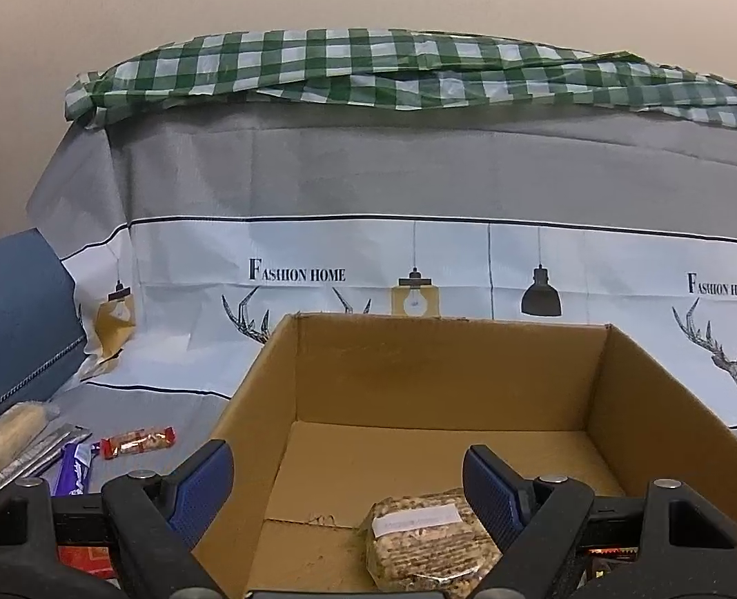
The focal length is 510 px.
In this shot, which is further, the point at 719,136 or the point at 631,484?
the point at 719,136

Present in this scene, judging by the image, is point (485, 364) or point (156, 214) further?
point (156, 214)

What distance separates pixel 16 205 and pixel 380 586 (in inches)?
40.78

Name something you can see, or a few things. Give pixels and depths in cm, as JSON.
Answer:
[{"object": "grain bar", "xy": [426, 534], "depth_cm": 27.9}, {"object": "cardboard box", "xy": [422, 379], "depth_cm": 42.9}]

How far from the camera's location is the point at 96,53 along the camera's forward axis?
80.3 cm

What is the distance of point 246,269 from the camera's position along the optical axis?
2.189ft

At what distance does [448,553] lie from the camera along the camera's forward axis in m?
0.27

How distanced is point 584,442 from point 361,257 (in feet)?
1.22

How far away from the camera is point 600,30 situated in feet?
2.45

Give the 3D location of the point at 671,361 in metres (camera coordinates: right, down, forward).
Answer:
(0.407, 0.077, 0.604)

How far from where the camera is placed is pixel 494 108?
66.1 centimetres

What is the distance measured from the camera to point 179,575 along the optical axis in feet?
0.20

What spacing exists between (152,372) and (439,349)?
0.34 metres

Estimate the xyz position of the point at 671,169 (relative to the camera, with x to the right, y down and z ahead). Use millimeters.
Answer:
(451, -200, 658)

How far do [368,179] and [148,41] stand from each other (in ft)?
1.71

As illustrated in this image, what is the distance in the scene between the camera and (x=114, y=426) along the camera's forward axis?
45.3cm

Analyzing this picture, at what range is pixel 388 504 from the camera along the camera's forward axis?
0.995 feet

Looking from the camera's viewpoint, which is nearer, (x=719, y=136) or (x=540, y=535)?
(x=540, y=535)
